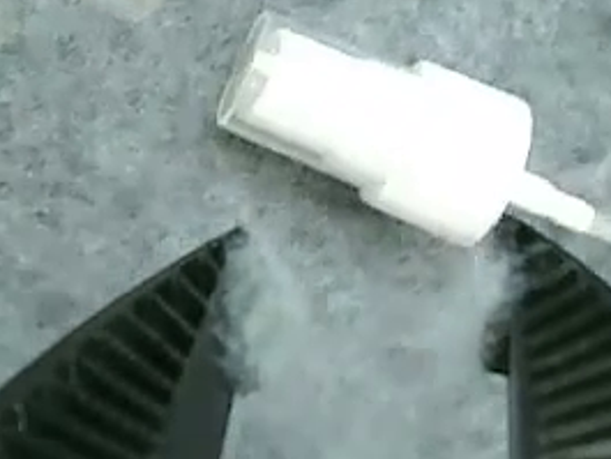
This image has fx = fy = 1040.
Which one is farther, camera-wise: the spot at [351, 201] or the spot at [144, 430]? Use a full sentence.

Between the spot at [351, 201] and the spot at [144, 430], the one lying at greater depth is the spot at [351, 201].

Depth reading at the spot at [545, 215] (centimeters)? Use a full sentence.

From the viewpoint of this photo, the spot at [545, 215] is 16.7 cm away.

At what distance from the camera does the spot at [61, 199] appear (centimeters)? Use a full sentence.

From the lens, the spot at [61, 199] is about 16.2 cm away.

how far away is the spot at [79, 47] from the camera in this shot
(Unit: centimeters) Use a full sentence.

The camera is separated from the spot at [79, 47] by 15.3 cm.

